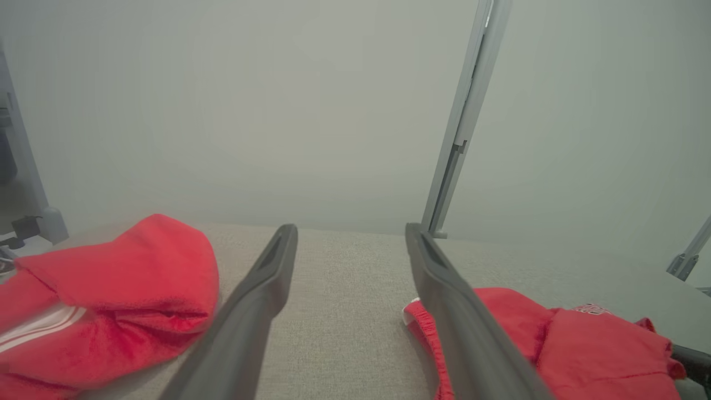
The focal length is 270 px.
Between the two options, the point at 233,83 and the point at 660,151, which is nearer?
the point at 233,83

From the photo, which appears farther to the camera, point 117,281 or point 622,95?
point 622,95

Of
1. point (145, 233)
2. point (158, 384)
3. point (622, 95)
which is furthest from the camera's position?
point (622, 95)

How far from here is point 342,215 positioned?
0.742 metres

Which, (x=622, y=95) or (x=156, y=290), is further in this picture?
(x=622, y=95)

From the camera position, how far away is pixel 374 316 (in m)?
0.280

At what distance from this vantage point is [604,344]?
0.696ft

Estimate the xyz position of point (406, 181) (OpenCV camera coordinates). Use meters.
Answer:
(0.132, -0.082, 0.721)

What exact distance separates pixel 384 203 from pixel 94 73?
70.5cm

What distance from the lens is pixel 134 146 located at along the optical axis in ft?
1.982

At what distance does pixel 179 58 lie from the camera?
54.5cm

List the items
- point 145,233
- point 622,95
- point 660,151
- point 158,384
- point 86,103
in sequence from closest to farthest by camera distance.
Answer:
point 158,384, point 145,233, point 86,103, point 622,95, point 660,151

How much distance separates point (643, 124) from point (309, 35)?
35.45 inches

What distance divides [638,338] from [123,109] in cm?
88.1

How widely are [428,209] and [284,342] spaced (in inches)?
23.89

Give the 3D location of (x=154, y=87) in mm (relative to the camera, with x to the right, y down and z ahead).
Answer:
(-428, -265, 560)

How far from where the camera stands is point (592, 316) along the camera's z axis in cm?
24.7

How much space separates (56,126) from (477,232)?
108.6cm

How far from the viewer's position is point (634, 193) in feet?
2.603

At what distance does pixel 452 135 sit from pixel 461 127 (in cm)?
2.9

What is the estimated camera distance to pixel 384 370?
0.747ft

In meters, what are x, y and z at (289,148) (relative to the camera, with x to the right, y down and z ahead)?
(-0.159, -0.153, 0.651)

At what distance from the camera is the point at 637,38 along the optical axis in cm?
61.0
